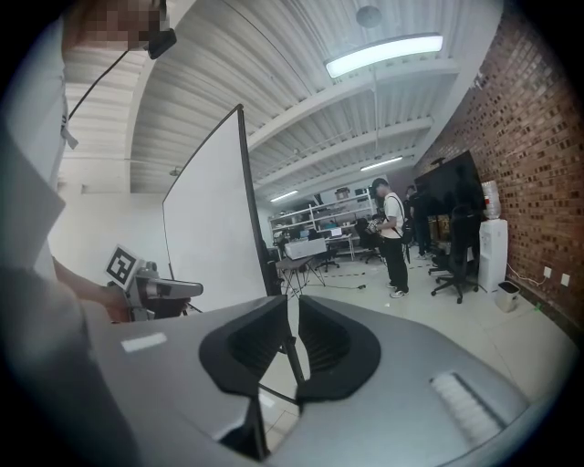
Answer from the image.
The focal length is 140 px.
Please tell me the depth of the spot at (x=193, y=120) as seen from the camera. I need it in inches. 52.1
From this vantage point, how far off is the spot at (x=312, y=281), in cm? 292.7
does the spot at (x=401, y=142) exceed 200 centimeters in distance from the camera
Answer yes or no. Yes
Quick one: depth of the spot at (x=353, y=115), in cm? 181.8
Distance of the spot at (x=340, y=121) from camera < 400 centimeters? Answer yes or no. Yes
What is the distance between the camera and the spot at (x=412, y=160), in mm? 2867
